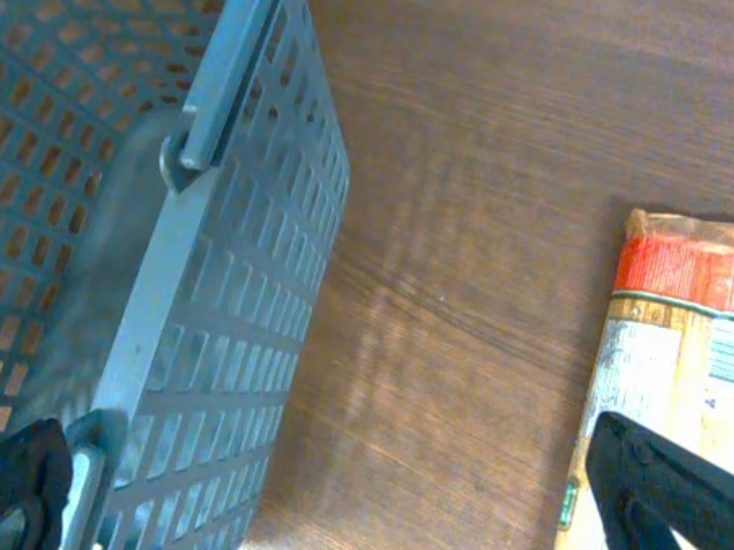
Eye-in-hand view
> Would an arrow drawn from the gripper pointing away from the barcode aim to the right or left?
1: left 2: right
1
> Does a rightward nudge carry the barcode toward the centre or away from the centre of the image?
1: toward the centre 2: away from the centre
2
